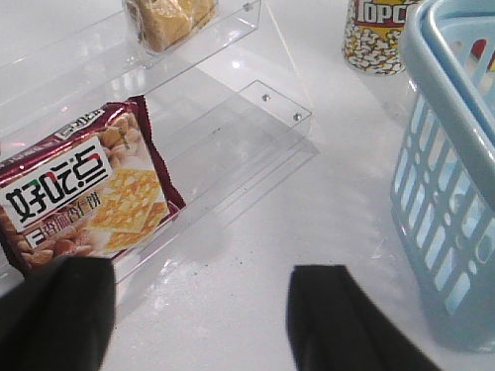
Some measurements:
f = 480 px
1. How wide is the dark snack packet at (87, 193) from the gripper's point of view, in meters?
0.135 meters
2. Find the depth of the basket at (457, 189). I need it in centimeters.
31.9 centimeters
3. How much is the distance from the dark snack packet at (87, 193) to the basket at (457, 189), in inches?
10.1 inches
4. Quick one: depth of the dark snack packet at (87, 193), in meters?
0.361 meters
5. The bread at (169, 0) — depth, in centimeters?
41.4 centimeters
